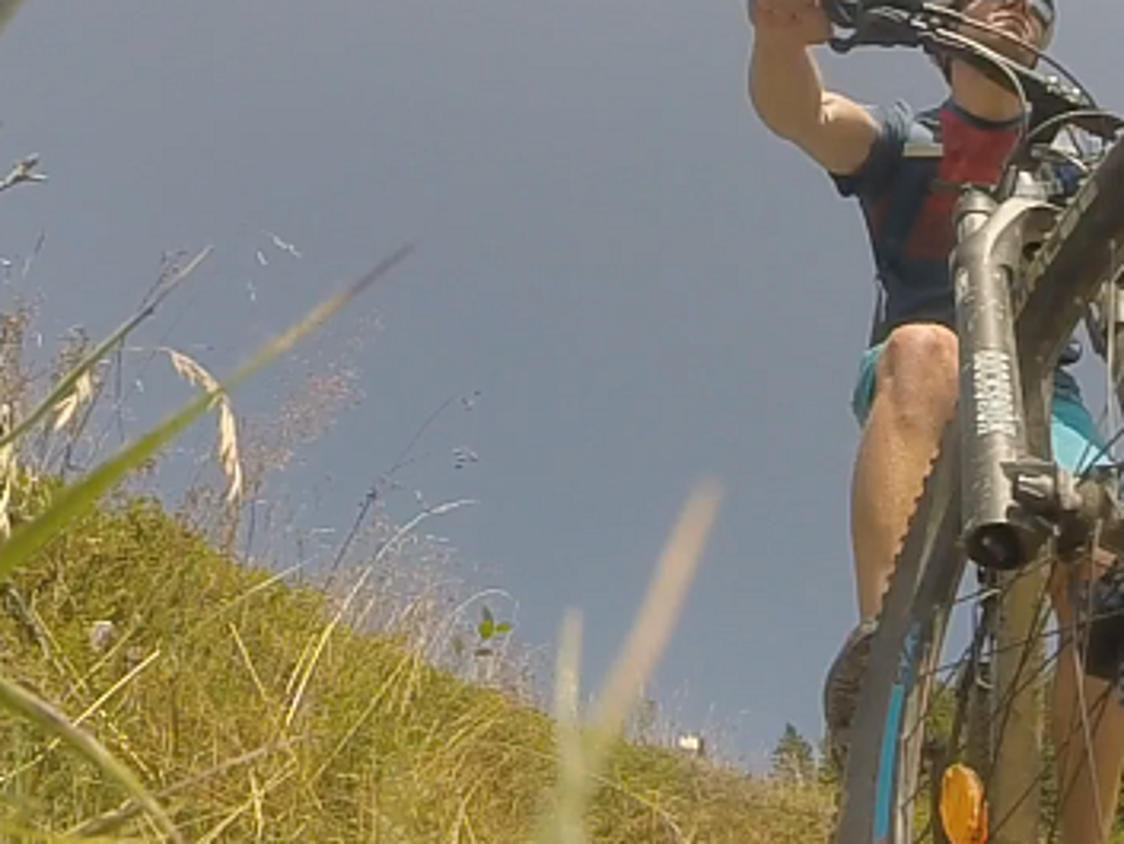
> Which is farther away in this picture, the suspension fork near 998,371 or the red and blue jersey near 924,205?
the red and blue jersey
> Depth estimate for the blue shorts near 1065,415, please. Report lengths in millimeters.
2090 millimeters
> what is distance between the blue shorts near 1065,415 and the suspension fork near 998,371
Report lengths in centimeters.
53.0 centimeters
